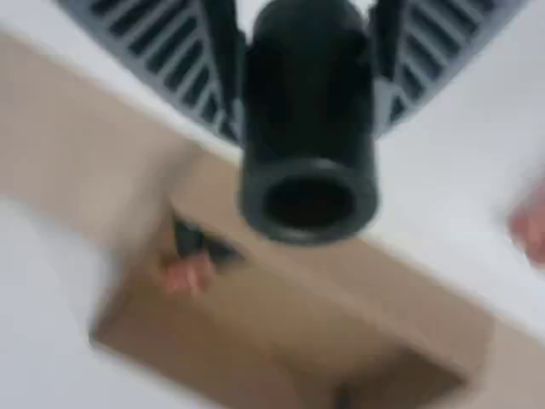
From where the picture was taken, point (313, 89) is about 11.2 cm away.
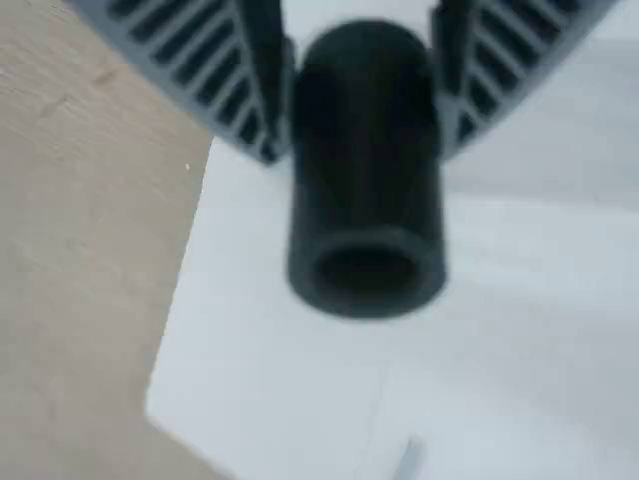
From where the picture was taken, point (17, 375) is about 27.8 cm away.
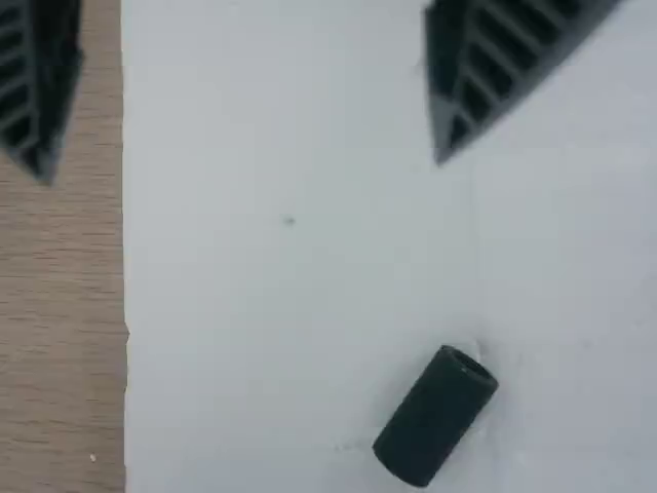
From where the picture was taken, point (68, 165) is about 24.8 cm away.
